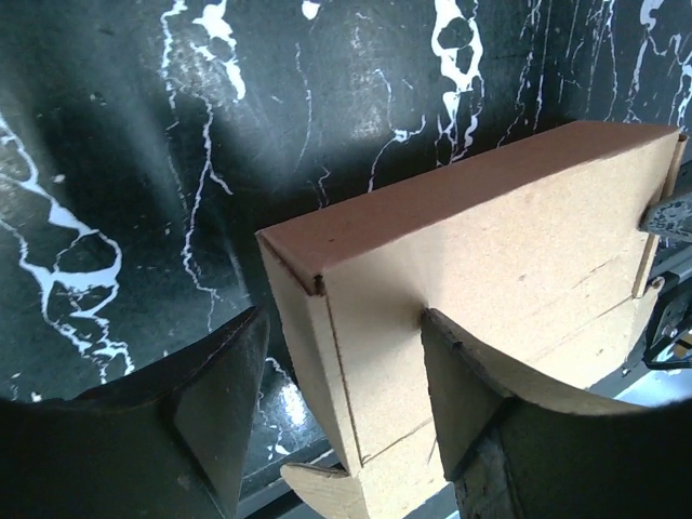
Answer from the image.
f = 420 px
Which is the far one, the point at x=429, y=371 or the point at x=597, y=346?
The point at x=597, y=346.
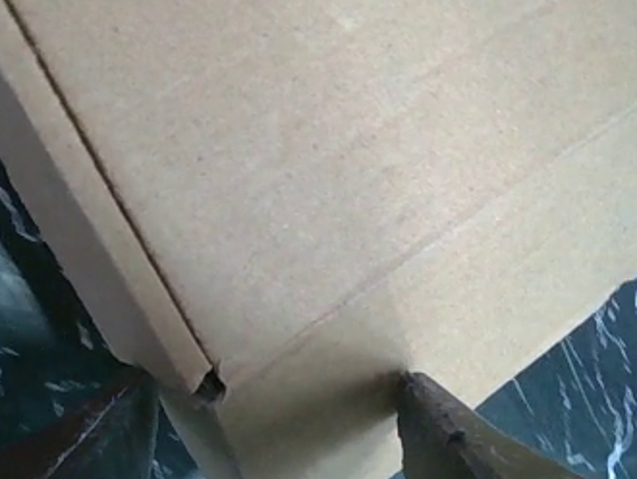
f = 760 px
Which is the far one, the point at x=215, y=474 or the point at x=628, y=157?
The point at x=628, y=157.
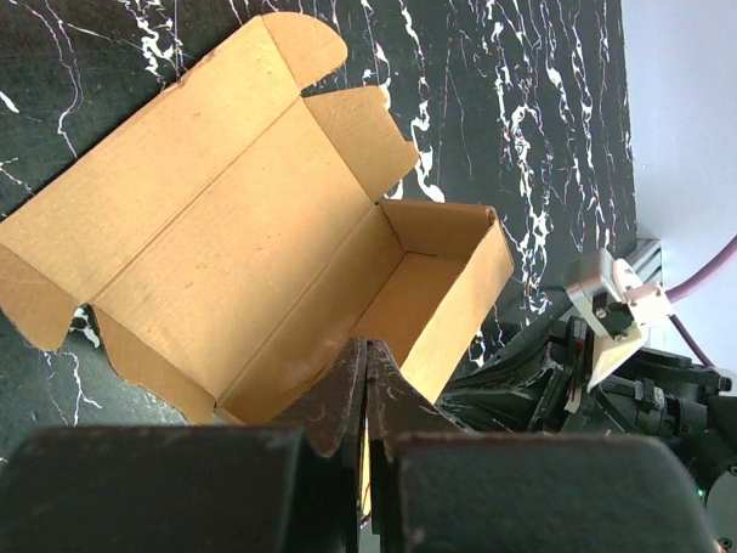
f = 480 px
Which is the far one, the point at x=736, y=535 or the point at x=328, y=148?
The point at x=328, y=148.
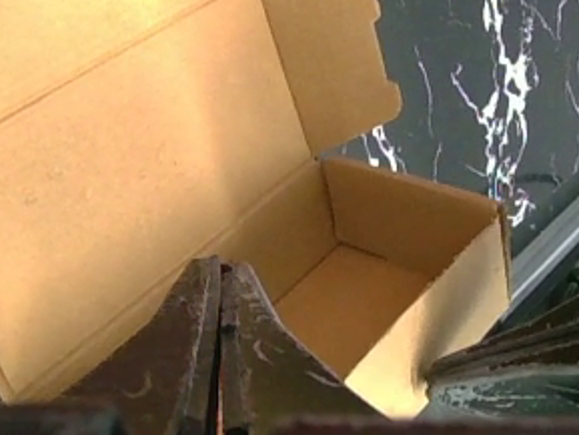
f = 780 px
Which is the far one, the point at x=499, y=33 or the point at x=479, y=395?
The point at x=499, y=33.
